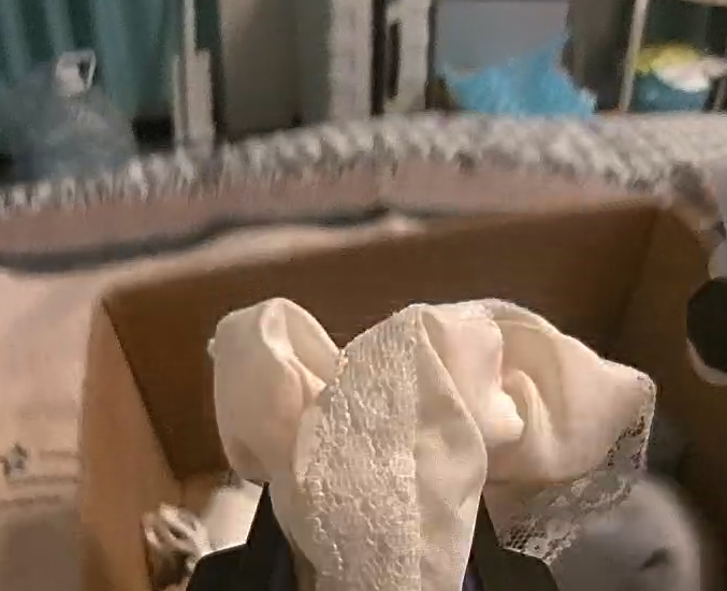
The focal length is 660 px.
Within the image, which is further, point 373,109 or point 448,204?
point 373,109

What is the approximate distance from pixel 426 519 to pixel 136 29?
1967 millimetres

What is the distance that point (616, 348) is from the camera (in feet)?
0.921

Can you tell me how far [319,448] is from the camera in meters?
0.095

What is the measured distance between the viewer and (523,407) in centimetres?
10.7

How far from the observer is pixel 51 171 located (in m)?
1.373

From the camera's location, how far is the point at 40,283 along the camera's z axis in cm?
34.2

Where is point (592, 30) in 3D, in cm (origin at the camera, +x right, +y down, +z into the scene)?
(69.3, -81.6, 183.3)

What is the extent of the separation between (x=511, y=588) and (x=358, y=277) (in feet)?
0.494

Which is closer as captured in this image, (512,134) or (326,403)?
(326,403)

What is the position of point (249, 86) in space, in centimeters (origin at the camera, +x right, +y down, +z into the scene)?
(-34.0, -62.8, 190.4)

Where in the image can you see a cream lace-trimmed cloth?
(418, 461)

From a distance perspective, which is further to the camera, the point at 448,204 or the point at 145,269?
the point at 448,204

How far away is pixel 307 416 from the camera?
9.8 cm

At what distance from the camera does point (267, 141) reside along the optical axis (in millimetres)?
461

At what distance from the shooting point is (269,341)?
4.16 inches

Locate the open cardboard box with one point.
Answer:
[139,429]

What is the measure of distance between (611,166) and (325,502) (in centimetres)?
43.8

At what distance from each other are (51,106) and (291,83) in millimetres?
804
